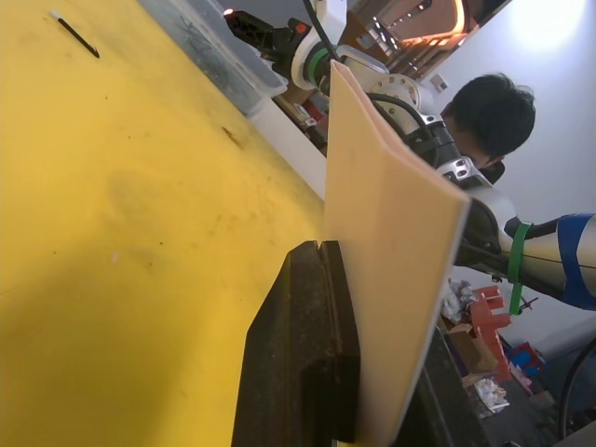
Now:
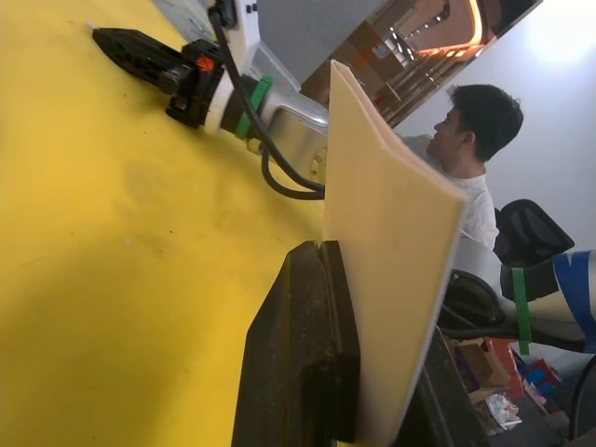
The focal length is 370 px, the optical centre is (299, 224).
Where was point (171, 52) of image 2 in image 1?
moved
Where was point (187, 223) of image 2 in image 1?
[178, 233]
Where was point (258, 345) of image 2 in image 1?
on the gripper
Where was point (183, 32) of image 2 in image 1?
[165, 26]
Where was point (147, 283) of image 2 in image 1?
[139, 301]
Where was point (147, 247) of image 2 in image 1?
[137, 261]
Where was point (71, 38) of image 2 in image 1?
[45, 37]
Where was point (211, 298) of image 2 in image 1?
[206, 311]
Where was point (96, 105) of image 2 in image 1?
[76, 109]
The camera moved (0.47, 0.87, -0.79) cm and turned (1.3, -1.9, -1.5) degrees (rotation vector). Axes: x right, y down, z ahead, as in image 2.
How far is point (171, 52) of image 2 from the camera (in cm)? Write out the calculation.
Same point in image 1: it moved, so can't triangulate
Estimated depth ≈ 28.4 cm
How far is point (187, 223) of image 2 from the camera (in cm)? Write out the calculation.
Same point in image 1: (178, 233)
Lens distortion: small
Corrected for the turn = (178, 233) rotated by (-1.3, 1.9, 1.5) degrees = (191, 238)
Parallax in y = 238 − 223 = 15 px
Pixels from centre = 238 − 224 = 14 px
Depth = (focal length × move down − pixels from centre × move ahead) ÷ parallax = (370 × 0.87 − 14 × (-0.79)) ÷ 15 = (321.9 − (-11.06)) ÷ 15 = 332.96 ÷ 15 = 22.2 cm
